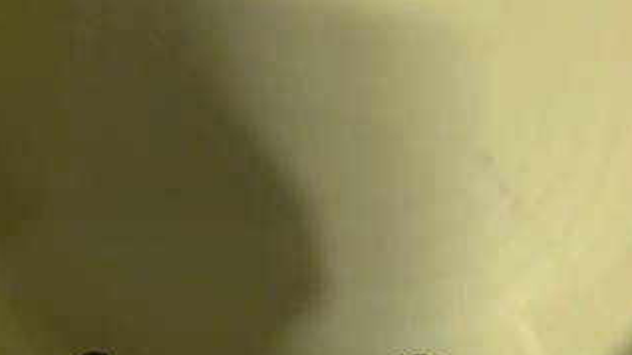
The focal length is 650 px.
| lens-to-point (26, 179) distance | 11.1 cm |
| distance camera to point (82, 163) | 11.4 cm |
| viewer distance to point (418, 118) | 12.7 cm |
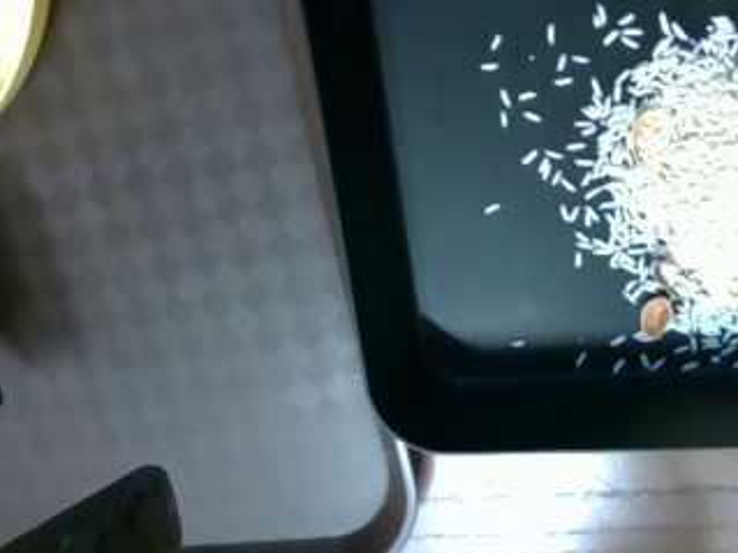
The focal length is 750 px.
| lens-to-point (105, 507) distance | 8.7 cm |
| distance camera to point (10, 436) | 37.1 cm |
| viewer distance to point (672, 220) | 24.6 cm |
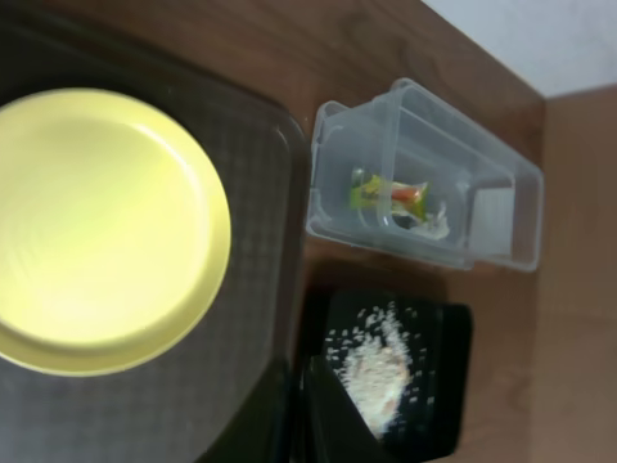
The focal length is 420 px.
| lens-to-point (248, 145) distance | 36.9 cm |
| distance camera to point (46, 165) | 26.4 cm |
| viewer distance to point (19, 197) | 25.5 cm |
